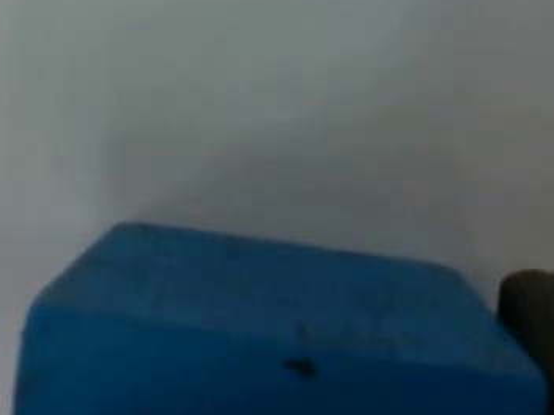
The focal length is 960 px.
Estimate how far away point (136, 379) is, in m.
0.096
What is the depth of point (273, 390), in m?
0.093
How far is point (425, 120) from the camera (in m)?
0.140
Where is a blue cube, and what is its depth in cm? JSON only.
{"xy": [175, 329], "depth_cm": 9.6}
